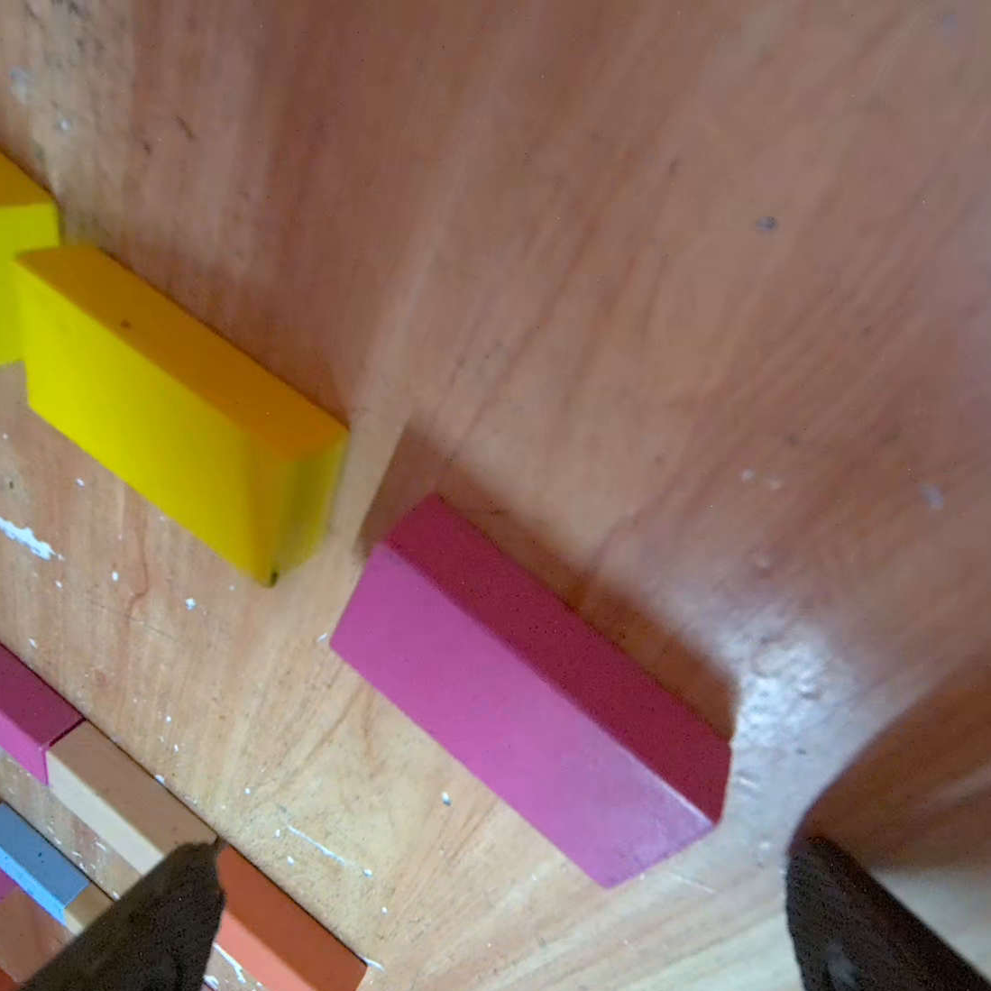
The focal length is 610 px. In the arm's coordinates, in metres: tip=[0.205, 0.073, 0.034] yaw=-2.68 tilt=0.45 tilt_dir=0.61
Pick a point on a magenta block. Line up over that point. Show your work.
Magenta block: at (532, 692)
Going straight down, the gripper lands at: (532, 832)
Error right in the image ≈ -0.001 m
Error up in the image ≈ 0.028 m
Image right, in the arm's axes = (cos(yaw), sin(yaw)) = (cos(-2.68), sin(-2.68)) = (-0.895, -0.445)
Image up, in the arm's axes = (-sin(yaw), cos(yaw)) = (0.445, -0.895)
Move = error right × image right + error up × image up = -0.001 × (-0.895, -0.445) + 0.028 × (0.445, -0.895) = (0.013, -0.025) m
Goal = tip + move = (0.205, 0.073) + (0.013, -0.025) = (0.218, 0.048) m
Length of the move = √(0.013² + (-0.025)²) = 0.028 m
Already lined up (within 0.02 m)? 0.028 ≥ 0.02, so no
